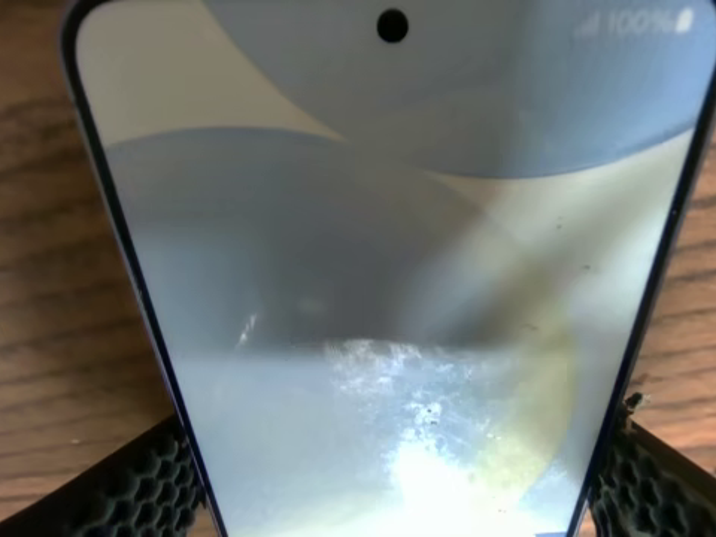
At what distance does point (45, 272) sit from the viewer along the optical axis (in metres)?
0.079

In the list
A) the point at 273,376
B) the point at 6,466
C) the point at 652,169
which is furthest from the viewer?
the point at 6,466

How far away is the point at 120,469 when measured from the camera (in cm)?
7.1

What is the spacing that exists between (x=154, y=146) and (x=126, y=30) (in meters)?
0.013

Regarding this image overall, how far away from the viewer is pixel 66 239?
0.076 m

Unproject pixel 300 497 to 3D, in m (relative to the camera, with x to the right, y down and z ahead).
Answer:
(-0.011, 0.045, 0.094)

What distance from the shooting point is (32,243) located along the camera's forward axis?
7.6 centimetres

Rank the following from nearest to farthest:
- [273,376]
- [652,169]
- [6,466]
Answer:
[652,169]
[273,376]
[6,466]

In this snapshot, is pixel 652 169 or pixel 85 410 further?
pixel 85 410

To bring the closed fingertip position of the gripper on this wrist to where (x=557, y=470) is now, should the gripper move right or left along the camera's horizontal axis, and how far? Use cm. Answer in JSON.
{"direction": "right", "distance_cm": 3.3}

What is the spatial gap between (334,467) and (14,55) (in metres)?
0.080

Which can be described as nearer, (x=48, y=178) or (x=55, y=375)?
(x=48, y=178)

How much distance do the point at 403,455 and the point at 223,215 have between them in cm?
5.3

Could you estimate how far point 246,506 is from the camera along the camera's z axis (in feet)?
0.316

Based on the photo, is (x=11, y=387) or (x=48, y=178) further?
(x=11, y=387)

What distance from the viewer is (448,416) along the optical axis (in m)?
0.081

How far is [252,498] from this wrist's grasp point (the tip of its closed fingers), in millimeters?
26

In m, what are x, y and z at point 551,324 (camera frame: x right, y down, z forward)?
(0.029, 0.008, 0.071)

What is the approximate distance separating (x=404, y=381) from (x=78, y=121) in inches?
2.37

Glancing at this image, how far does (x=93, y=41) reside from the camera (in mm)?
56

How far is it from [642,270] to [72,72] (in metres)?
0.077

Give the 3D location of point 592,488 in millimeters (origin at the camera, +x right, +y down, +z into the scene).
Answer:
(43, 40, 86)

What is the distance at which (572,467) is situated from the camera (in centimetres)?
8.6

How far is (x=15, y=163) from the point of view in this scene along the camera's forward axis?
0.070 meters

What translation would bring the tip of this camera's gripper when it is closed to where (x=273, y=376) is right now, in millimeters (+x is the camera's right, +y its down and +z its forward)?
(-17, -16, -16)
